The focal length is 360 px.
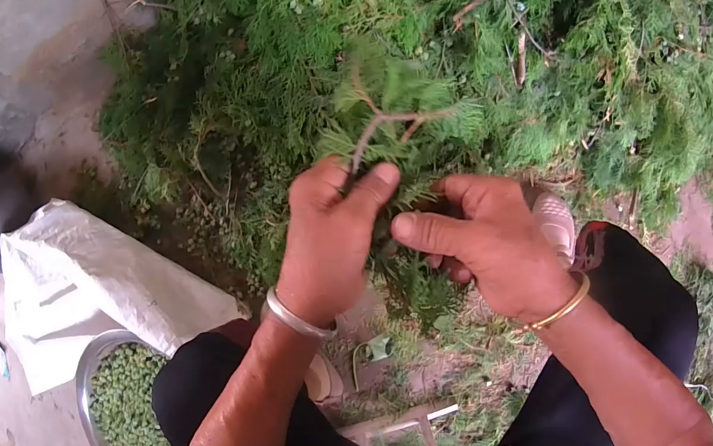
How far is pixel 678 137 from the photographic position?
46.8 centimetres

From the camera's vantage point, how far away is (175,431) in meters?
0.283

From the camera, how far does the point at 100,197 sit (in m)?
0.796

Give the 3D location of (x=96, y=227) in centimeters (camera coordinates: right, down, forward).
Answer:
(-57.3, 0.3, 63.9)

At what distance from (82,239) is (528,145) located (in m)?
0.934

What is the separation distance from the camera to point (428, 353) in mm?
656

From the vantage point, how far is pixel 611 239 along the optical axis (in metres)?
0.381

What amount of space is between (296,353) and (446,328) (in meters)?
0.487

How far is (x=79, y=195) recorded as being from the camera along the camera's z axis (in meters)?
0.823

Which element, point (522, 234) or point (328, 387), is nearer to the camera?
point (522, 234)

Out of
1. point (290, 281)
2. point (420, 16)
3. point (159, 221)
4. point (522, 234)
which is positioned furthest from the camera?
point (159, 221)

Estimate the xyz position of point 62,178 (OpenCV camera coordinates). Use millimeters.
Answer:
(-935, -152, 852)

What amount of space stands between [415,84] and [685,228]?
82.7cm

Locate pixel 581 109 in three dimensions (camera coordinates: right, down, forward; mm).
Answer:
(401, -208, 531)

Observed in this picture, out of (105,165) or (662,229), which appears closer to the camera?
(662,229)

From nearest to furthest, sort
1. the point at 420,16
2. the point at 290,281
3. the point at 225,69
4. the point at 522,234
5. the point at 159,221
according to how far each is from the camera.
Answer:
the point at 522,234, the point at 290,281, the point at 420,16, the point at 225,69, the point at 159,221

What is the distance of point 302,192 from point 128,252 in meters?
0.601

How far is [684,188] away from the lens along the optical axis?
23.44 inches

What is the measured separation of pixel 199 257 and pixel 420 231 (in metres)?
0.666

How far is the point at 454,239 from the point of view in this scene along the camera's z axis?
0.209 m

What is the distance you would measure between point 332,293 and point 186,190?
65.8 cm

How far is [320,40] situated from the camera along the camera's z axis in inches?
20.48
